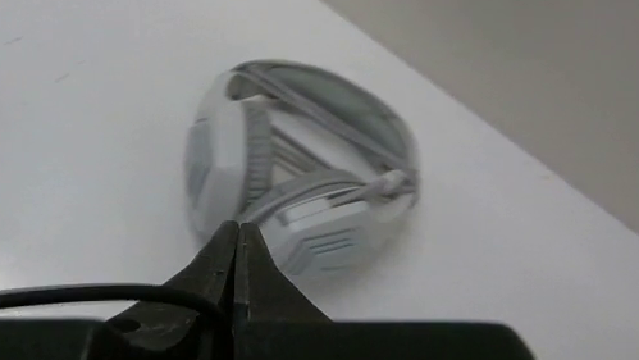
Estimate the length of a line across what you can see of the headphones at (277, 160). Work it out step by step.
Actual size ≈ 17.2 cm
Edge pixels: (193, 125), (405, 214)
Size in pixels = √((405 - 193)² + (214 - 125)²) = 230 px
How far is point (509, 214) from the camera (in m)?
0.485
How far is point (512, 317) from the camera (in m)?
0.422
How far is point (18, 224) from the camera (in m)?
0.372
